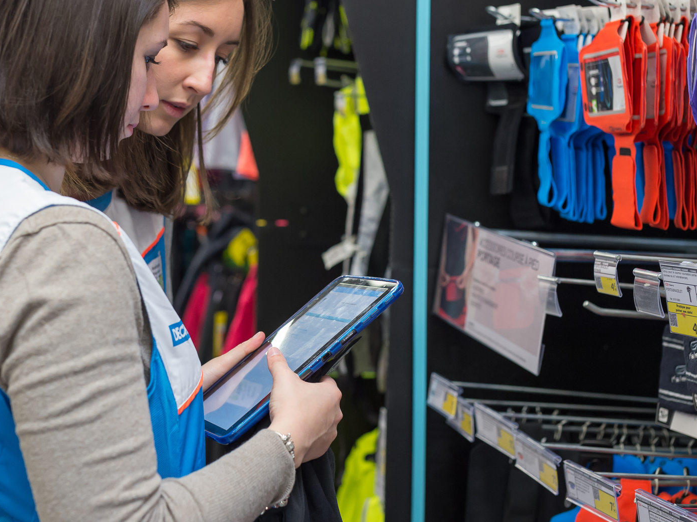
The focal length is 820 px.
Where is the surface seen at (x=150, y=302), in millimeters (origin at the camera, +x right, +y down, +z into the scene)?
(-213, 45, 872)

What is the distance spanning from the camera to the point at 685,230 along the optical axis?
6.95ft

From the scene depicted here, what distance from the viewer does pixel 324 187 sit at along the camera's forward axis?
3.21 metres

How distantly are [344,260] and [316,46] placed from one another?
817 millimetres

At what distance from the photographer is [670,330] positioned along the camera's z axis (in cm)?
149

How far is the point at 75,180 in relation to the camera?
1.35 meters

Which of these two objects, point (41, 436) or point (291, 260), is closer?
point (41, 436)

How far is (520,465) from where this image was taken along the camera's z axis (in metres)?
1.70

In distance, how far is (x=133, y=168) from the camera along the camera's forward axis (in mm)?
1527

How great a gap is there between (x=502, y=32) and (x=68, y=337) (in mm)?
1400

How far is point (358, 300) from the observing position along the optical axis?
1.25 meters

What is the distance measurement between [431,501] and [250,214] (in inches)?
89.5

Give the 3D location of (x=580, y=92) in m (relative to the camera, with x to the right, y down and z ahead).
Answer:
(0.49, -0.36, 1.78)

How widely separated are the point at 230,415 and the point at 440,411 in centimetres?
98

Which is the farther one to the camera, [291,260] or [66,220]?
[291,260]

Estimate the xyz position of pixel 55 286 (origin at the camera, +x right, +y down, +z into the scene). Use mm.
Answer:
(-273, 24, 750)

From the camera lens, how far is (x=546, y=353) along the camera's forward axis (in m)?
2.12

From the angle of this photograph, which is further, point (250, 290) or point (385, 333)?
point (250, 290)

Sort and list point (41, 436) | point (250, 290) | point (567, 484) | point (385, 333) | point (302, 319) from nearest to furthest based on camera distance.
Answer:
1. point (41, 436)
2. point (302, 319)
3. point (567, 484)
4. point (385, 333)
5. point (250, 290)

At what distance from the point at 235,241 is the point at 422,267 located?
202 centimetres

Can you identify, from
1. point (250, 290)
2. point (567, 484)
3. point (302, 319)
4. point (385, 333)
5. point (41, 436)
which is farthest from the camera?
point (250, 290)

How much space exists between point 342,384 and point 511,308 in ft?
4.31

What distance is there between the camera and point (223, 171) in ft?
13.2
